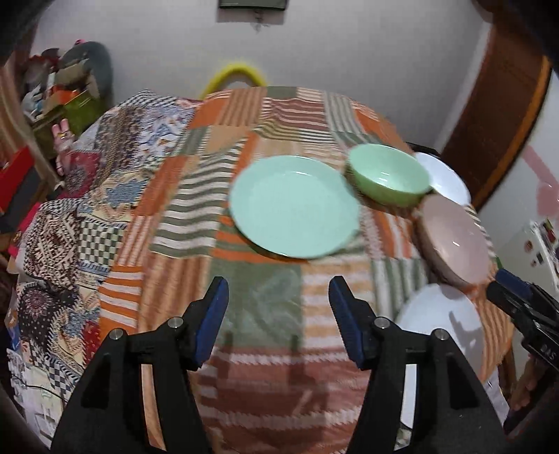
Q1. Judging by the image, how wide do you think the green plate @ column 293, row 206 is (cm)? Tell me briefly.
A1. 18 cm wide.

Q2. closer to camera: the green plate @ column 293, row 206 or the striped patchwork cloth @ column 259, row 307? Answer in a sentence.
A2. The striped patchwork cloth sits closer.

